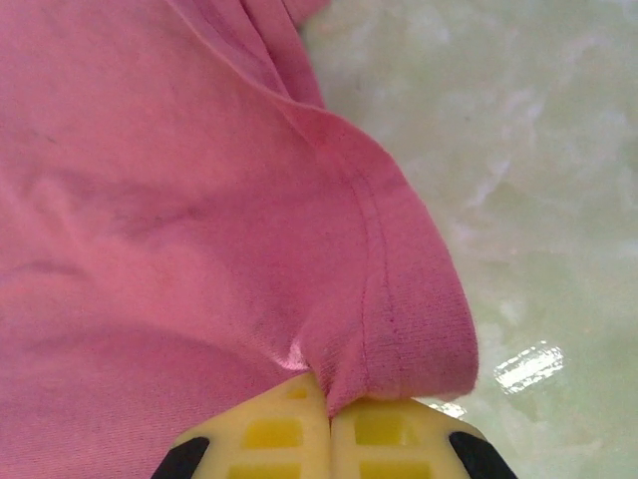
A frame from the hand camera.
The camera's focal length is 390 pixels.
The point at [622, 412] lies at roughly 14.3 centimetres from the camera.
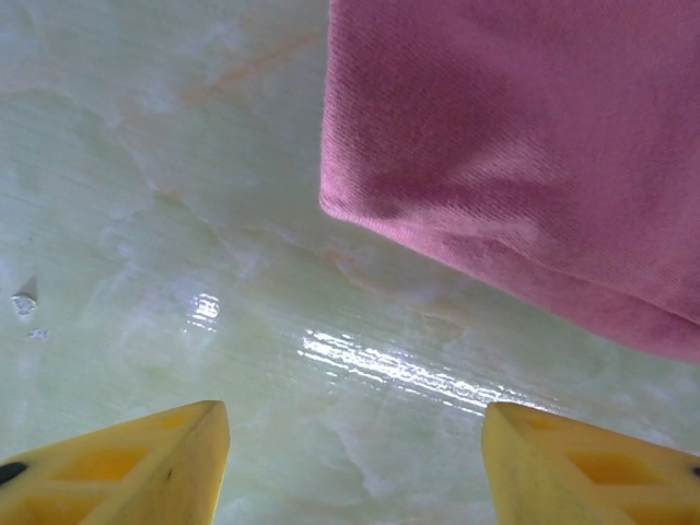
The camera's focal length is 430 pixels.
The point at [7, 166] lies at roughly 10.5 centimetres from the camera.
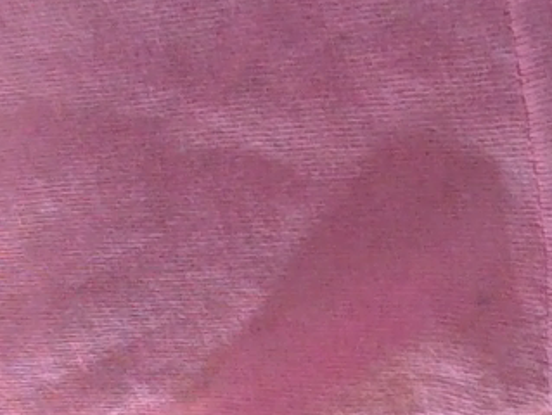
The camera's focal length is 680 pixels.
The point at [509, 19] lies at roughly 9.6 centimetres from the camera.
